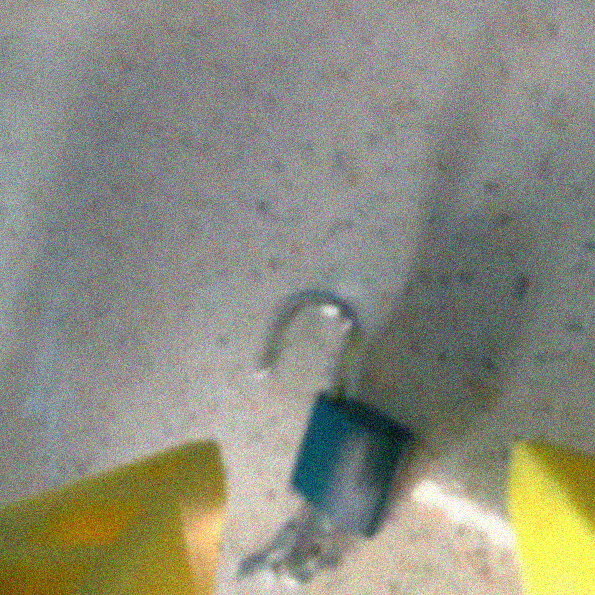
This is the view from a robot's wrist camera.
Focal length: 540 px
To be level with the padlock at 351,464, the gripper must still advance 19 mm.
